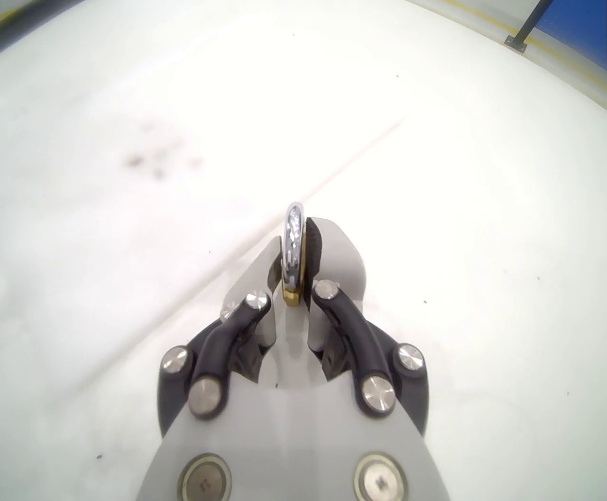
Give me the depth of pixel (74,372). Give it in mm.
It's about 122 mm away.
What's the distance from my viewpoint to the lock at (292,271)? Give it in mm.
95 mm, roughly.
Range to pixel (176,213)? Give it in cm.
Somewhere near 15.9 cm.
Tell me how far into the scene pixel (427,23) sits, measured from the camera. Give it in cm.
It's 24.5 cm away.
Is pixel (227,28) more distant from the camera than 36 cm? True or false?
False.
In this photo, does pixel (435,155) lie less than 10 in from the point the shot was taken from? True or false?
True.
